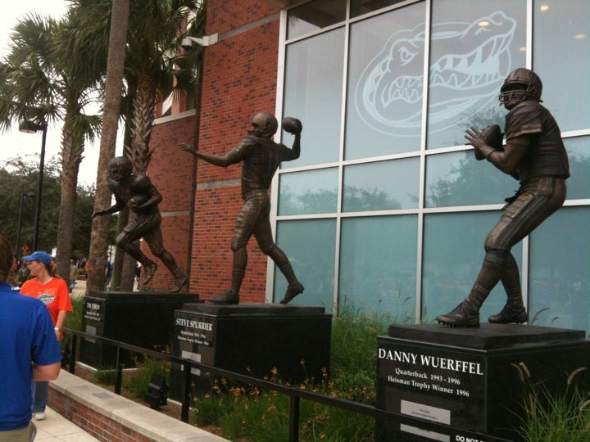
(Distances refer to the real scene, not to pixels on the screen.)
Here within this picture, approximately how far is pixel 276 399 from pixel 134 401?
6.48 feet

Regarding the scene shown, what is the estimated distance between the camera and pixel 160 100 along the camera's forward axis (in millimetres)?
17750

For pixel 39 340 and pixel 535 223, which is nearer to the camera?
pixel 39 340

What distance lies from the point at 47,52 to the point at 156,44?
452 cm

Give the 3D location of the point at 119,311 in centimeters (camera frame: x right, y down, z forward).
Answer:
(-251, 129, 866)

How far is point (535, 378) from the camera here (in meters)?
4.23

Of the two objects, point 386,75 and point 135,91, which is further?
point 135,91

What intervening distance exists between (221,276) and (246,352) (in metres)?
6.83

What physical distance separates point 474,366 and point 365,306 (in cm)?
652

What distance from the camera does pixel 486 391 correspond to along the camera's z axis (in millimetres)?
3801

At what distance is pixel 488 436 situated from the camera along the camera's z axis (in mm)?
3139

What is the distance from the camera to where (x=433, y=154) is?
387 inches

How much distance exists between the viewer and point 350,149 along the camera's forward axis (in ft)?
36.7

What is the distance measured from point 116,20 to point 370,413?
11747 mm

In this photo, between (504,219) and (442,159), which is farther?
(442,159)

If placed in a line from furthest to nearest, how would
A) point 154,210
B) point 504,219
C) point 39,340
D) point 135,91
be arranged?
point 135,91
point 154,210
point 504,219
point 39,340

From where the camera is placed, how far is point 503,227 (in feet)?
14.9

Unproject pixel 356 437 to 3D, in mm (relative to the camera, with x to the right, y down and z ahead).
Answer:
(482, 1713, 4801)

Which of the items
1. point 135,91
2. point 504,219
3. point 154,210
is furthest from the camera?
point 135,91

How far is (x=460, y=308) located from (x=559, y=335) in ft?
2.90

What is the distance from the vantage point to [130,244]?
370 inches

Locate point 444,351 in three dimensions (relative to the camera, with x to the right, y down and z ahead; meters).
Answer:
(0.99, 0.87, 4.02)

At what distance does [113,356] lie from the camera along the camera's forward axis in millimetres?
8500
